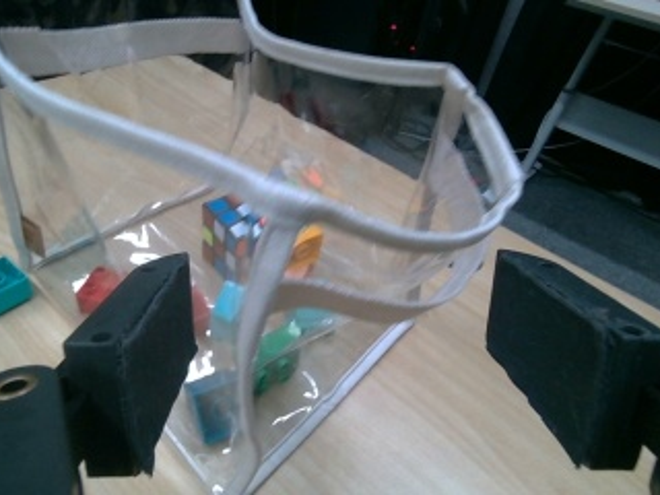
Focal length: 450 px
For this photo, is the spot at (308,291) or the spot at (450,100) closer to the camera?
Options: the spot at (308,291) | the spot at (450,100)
the spot at (308,291)

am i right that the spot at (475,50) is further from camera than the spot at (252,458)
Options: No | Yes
Yes

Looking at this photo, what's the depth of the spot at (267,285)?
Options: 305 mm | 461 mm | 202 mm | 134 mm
134 mm

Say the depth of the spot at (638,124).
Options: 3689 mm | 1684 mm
1684 mm

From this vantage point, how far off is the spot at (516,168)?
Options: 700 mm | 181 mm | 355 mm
181 mm

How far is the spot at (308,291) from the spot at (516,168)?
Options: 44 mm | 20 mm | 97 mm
97 mm

